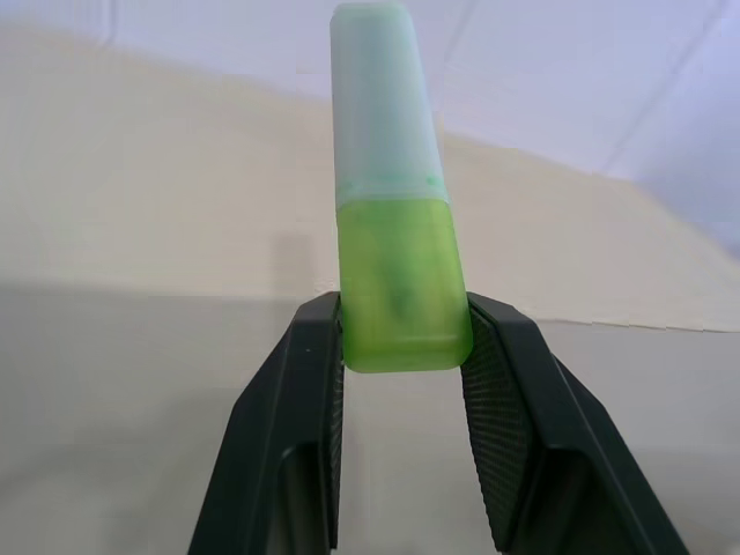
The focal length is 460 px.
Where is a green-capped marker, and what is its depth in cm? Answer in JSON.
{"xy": [405, 301], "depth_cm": 9.1}
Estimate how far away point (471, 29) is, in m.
0.517
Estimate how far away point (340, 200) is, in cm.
10.8
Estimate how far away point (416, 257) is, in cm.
9.6
